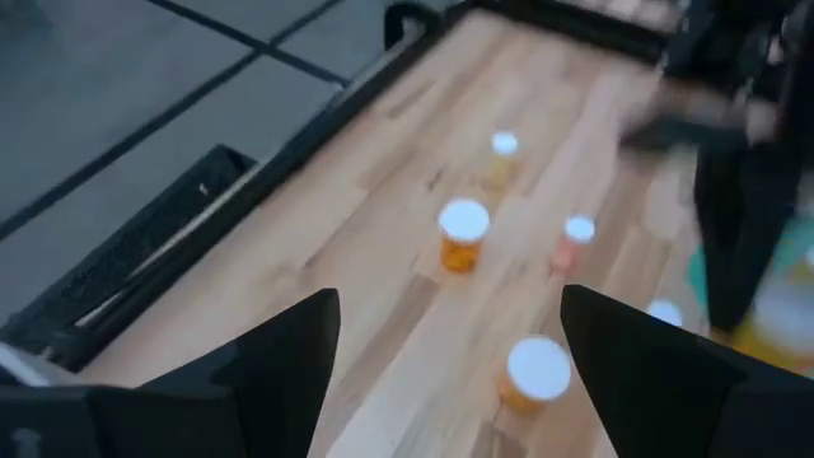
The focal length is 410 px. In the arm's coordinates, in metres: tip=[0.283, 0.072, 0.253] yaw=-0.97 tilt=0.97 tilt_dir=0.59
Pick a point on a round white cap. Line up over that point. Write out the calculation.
Round white cap: at (504, 140)
Spot straight below the gripper: (419, 454)
Offset right in the picture ≈ 0.089 m
Offset up in the picture ≈ 0.284 m
Picture right, in the arm's axes = (cos(yaw), sin(yaw)) = (cos(-0.97), sin(-0.97)) = (0.565, -0.825)
Picture up, in the arm's axes = (-sin(yaw), cos(yaw)) = (0.825, 0.565)
Move = offset right × picture right + offset up × picture up = 0.089 × (0.565, -0.825) + 0.284 × (0.825, 0.565) = (0.285, 0.087) m
New position = tip + move = (0.283, 0.072) + (0.285, 0.087) = (0.568, 0.159) m
Length of the move = √(0.285² + 0.087²) = 0.298 m
Lined up before moving (within 0.02 m)? 0.298 ≥ 0.02, so no
